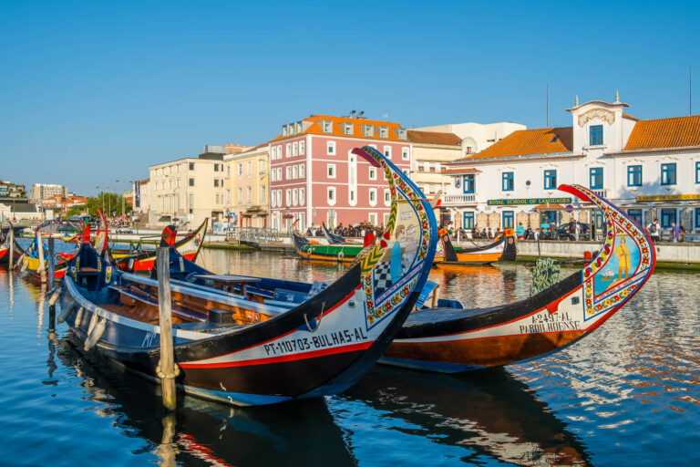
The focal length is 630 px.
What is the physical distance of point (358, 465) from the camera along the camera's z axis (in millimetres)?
8000

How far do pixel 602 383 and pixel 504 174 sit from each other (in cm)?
3560

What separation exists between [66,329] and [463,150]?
53202 millimetres

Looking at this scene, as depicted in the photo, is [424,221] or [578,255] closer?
[424,221]

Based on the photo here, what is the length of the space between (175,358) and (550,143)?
132 ft

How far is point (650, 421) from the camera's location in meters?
9.31

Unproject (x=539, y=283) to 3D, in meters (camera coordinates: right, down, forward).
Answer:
(4.94, 1.30, 16.39)

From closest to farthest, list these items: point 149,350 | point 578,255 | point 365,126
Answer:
1. point 149,350
2. point 578,255
3. point 365,126

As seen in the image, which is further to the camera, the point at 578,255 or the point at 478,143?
the point at 478,143

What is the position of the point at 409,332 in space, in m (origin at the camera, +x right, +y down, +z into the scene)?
(1.13, 1.86, 11.84)

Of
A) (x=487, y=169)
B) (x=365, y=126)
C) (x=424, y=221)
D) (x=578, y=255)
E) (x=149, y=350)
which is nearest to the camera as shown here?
(x=424, y=221)

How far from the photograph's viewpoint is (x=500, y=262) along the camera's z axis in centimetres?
3772

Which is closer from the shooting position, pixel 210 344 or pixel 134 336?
pixel 210 344

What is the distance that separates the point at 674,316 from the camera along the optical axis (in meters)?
18.2

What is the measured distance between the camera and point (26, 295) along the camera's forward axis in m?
24.3

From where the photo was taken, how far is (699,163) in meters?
38.5

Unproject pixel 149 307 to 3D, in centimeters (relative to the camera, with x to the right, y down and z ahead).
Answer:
(-438, 163, 1374)

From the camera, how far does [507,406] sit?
33.3ft

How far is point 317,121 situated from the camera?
63.7 m

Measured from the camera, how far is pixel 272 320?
883cm

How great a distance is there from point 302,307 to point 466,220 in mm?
40019

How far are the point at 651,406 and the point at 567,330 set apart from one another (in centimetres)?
170

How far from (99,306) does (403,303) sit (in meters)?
8.57
